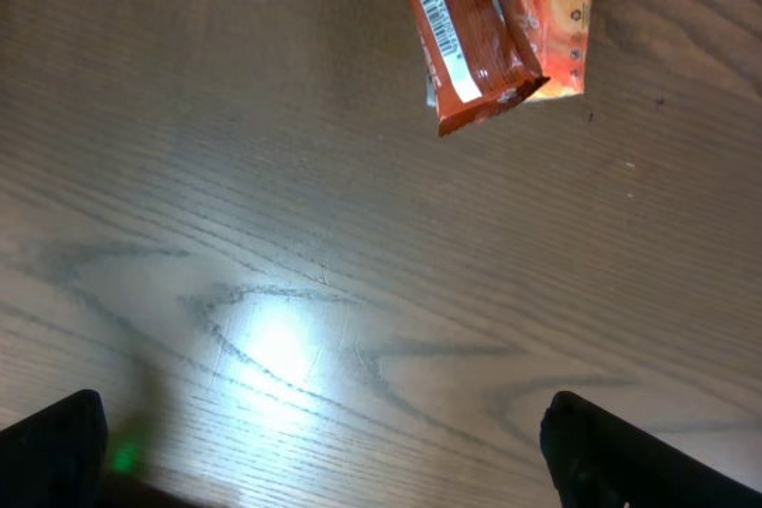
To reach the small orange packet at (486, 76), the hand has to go right.
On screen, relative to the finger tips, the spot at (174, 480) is lower.
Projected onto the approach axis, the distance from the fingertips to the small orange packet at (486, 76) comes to 6 in.
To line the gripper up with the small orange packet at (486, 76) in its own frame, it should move 3 in to the right and 2 in up.
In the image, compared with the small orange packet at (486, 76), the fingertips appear lower.
